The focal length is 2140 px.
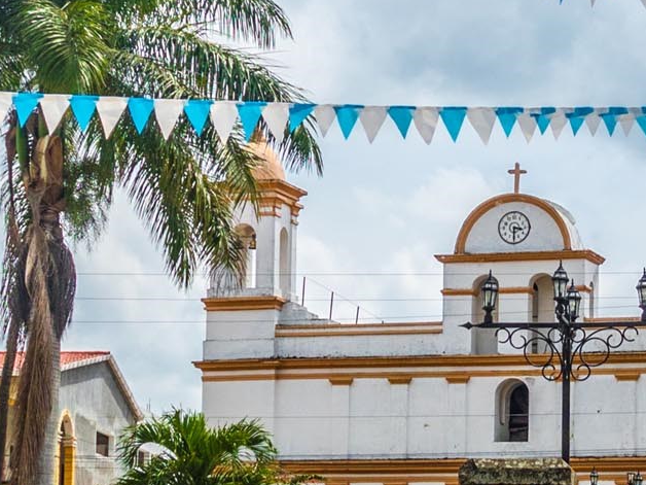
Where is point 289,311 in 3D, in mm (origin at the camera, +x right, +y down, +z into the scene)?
(-645, 1342, 41821)

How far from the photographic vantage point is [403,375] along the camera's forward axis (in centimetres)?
4053

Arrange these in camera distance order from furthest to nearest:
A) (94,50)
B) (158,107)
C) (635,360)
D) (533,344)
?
1. (635,360)
2. (533,344)
3. (94,50)
4. (158,107)

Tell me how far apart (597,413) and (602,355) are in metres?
1.70

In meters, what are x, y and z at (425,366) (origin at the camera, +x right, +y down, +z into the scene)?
(1.92, 2.32, 40.25)

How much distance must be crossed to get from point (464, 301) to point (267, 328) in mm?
3995

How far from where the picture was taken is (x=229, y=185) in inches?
1119

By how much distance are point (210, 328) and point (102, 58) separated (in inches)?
650

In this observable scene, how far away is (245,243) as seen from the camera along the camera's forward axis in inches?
1630

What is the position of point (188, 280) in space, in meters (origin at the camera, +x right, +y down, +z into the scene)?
(-1.78, 0.51, 28.67)

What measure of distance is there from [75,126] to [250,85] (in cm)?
232

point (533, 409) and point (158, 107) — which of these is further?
point (533, 409)

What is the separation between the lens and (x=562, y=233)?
38.9 metres

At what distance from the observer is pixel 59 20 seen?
25827 mm

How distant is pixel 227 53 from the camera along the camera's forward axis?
1124 inches

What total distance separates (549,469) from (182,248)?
398 inches

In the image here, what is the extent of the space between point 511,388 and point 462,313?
1.72 meters

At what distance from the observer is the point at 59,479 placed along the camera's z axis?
4153cm

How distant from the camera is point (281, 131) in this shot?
1124cm

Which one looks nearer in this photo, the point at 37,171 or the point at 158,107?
the point at 158,107

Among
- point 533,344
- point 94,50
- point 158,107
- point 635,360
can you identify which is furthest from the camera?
point 635,360

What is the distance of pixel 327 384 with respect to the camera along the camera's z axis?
41065 mm

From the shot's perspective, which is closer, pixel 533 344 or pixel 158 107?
pixel 158 107
